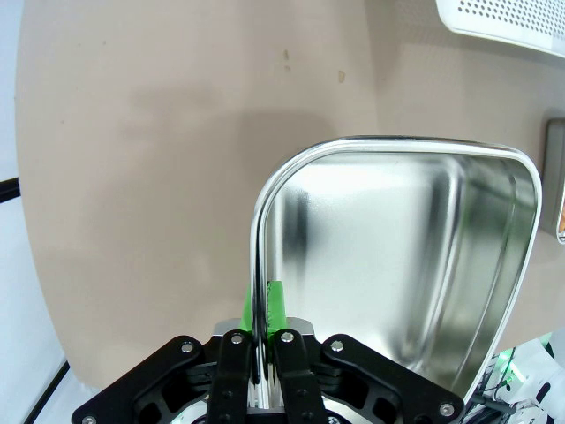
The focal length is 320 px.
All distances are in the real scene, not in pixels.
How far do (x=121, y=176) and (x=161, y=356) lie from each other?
0.848 feet

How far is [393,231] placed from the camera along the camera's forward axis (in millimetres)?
214

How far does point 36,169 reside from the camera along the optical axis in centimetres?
29.4

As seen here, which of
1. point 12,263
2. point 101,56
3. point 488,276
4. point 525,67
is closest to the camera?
point 488,276

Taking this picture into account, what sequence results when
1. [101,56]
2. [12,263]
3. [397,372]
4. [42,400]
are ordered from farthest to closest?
[42,400] > [12,263] > [101,56] > [397,372]

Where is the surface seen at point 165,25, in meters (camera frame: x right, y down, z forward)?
(-0.111, -0.195, 0.270)

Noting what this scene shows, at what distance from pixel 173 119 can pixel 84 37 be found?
146 millimetres

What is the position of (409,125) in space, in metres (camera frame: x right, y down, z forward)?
(0.144, -0.101, 0.317)

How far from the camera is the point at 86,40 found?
0.864ft

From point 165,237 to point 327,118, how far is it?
0.686 feet

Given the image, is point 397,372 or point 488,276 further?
point 488,276

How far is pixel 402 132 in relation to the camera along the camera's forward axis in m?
0.318

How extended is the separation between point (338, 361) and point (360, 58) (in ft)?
0.974

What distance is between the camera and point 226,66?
288 mm

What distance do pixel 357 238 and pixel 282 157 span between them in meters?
0.137

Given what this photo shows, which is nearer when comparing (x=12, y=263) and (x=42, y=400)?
(x=12, y=263)

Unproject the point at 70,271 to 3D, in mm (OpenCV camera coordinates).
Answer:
(-249, 64, 330)

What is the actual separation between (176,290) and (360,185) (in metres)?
0.244

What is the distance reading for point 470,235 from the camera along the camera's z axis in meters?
0.201

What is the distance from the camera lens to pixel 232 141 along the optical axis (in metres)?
0.308

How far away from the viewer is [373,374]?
9.1 cm

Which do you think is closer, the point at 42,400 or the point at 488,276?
the point at 488,276

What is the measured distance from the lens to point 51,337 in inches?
40.95
